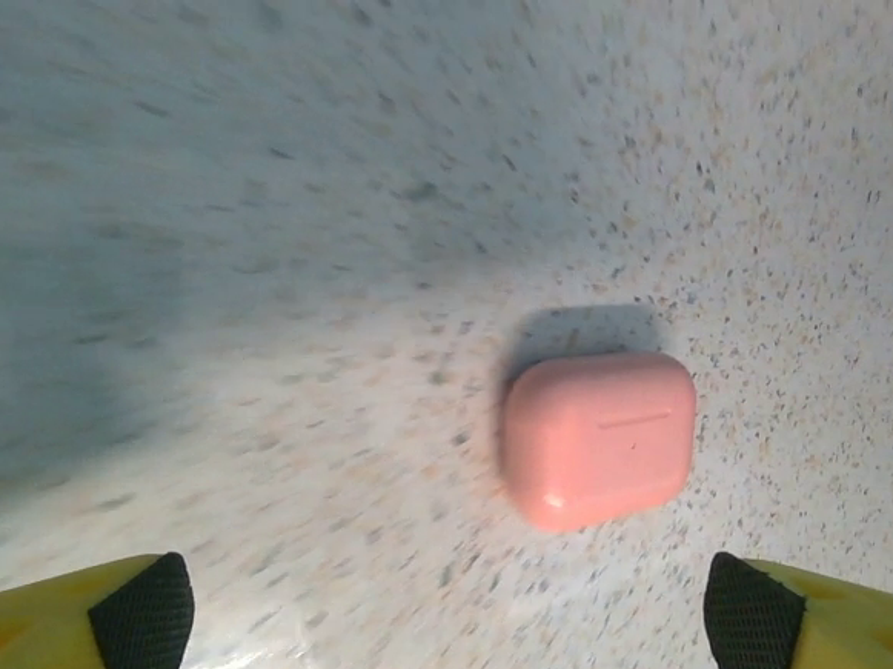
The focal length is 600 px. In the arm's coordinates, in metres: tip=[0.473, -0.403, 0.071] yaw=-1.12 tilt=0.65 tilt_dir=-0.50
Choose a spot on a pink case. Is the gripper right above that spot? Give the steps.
Pink case: at (600, 439)
Spot straight below the gripper: (330, 496)
Offset right in the picture ≈ 0.062 m
Offset up in the picture ≈ 0.010 m
Picture right, in the arm's axes = (cos(yaw), sin(yaw)) = (cos(-1.12), sin(-1.12)) = (0.436, -0.900)
Picture up, in the arm's axes = (-sin(yaw), cos(yaw)) = (0.900, 0.436)
Move = offset right · picture right + offset up · picture up = 0.062 · (0.436, -0.900) + 0.010 · (0.900, 0.436) = (0.036, -0.051) m
Target = tip + move = (0.473, -0.403) + (0.036, -0.051) = (0.509, -0.454) m
Distance to move = √(0.036² + (-0.051)²) = 0.062 m
Lined up (within 0.02 m)? 0.062 ≥ 0.02, so no
